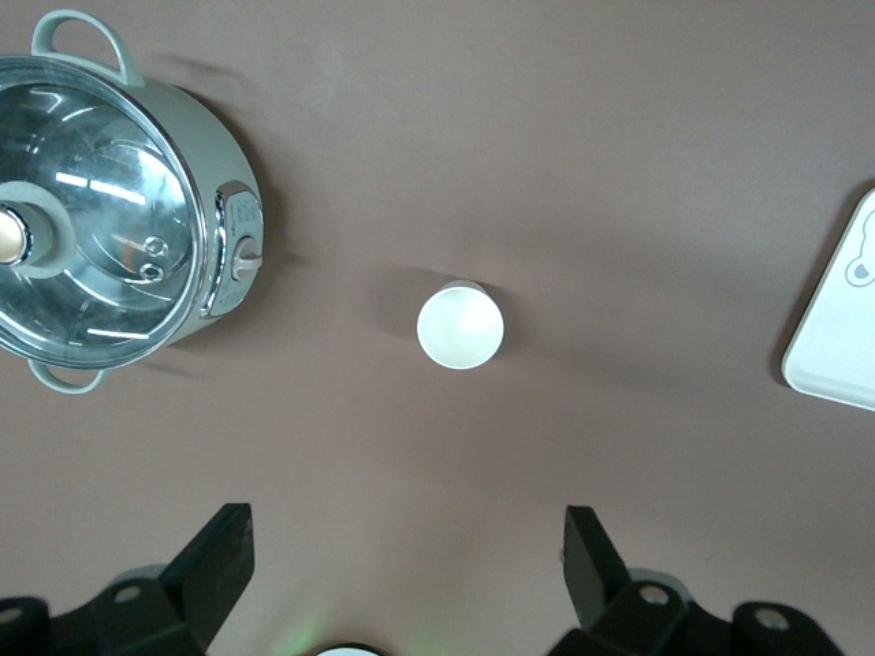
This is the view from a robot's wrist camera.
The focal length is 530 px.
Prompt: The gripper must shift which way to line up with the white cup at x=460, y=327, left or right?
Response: Right

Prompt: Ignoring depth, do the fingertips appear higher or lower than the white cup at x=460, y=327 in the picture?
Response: Lower

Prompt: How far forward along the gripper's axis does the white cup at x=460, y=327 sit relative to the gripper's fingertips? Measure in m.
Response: 0.32 metres

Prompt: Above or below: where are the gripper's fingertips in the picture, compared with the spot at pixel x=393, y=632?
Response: Above

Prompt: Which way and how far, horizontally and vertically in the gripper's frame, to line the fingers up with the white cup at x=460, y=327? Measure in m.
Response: 0.03 metres to the right, 0.04 metres up

